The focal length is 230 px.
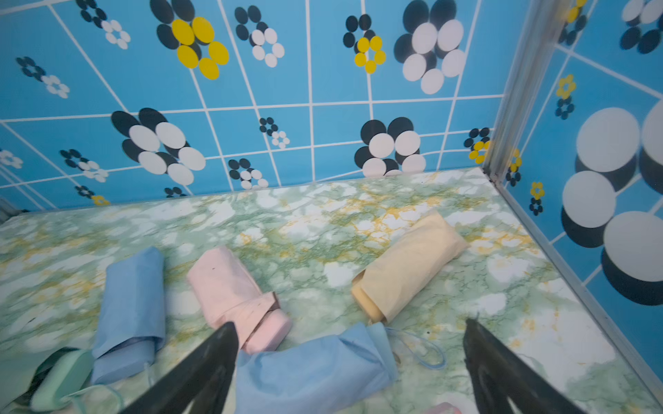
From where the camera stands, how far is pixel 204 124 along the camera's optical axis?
19.03 inches

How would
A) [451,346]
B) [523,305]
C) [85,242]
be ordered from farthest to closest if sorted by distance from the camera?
[85,242], [523,305], [451,346]

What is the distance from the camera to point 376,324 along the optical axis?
10.44 inches

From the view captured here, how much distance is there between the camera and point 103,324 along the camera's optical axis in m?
0.29

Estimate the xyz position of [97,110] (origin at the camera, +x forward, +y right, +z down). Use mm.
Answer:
(455, -486, -169)

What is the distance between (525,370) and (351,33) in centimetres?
47.0

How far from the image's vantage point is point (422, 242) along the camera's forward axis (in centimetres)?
32.7

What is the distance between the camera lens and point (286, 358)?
236 millimetres

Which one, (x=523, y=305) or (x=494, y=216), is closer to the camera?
(x=523, y=305)

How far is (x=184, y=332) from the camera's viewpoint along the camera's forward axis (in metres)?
0.32

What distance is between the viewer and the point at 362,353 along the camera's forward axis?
9.18 inches

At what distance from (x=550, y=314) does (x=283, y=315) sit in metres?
0.33

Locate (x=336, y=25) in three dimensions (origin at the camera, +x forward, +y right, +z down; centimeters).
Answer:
(39.7, -1.5, -28.4)

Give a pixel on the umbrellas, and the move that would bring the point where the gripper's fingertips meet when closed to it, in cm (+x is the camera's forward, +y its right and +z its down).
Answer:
(273,329), offset (18.5, -8.6, 9.3)

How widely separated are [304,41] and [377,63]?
13.8 centimetres

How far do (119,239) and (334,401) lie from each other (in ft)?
1.61

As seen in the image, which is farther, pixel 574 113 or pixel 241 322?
pixel 574 113

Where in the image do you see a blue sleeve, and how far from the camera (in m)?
(315, 369), 0.227 m

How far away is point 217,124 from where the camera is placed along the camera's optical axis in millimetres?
485
